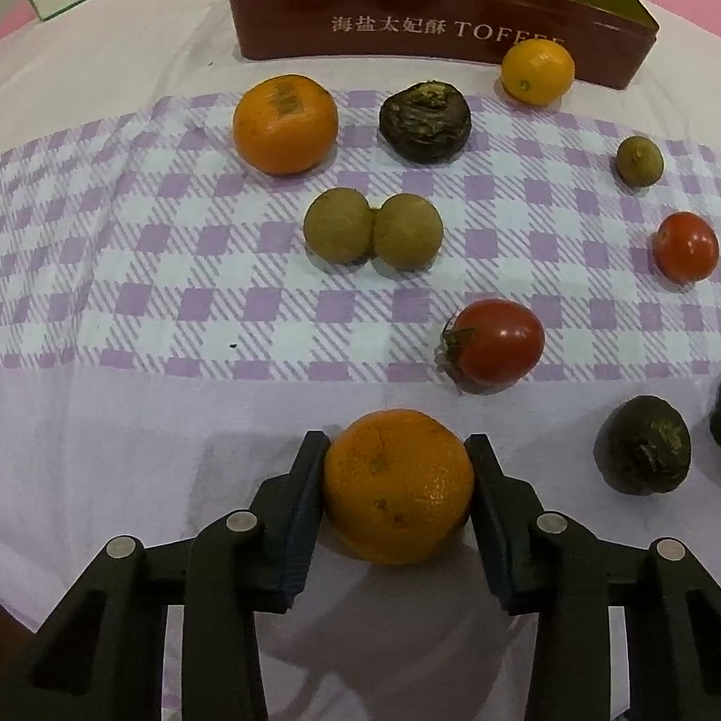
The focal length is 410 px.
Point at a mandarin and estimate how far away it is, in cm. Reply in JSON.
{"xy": [398, 486], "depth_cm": 8.9}
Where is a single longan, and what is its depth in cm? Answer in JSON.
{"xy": [639, 159], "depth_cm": 15.1}
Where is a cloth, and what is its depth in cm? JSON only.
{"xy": [58, 419], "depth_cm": 11.7}
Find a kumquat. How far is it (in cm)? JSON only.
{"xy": [537, 72], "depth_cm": 15.2}
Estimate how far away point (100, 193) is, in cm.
14.5
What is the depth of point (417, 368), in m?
0.135
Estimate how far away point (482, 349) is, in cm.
11.7
